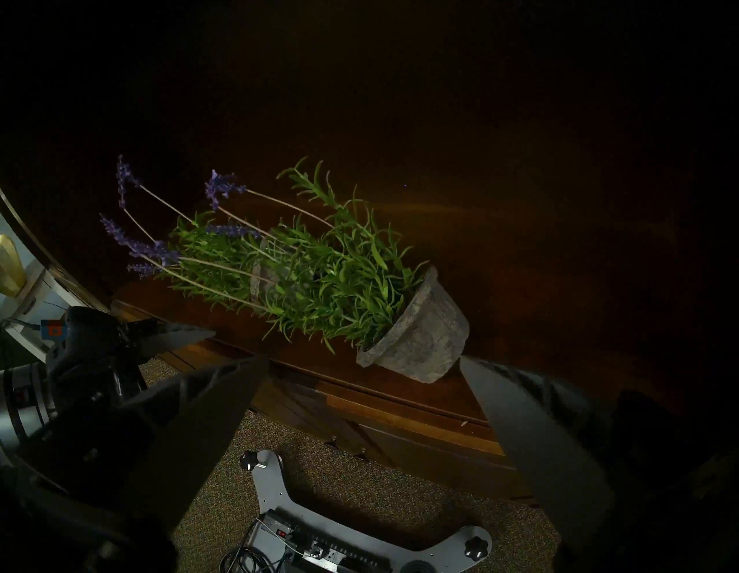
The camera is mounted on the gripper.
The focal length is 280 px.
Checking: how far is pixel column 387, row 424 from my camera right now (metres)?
0.25 m
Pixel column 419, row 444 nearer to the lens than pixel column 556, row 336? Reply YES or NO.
NO
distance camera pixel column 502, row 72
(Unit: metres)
0.25 m
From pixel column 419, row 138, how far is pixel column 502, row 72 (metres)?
0.12 m
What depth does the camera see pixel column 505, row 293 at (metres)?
0.29 m
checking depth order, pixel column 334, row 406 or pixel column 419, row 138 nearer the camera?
pixel column 334, row 406
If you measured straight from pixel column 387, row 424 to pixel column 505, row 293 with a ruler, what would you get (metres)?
0.18 m
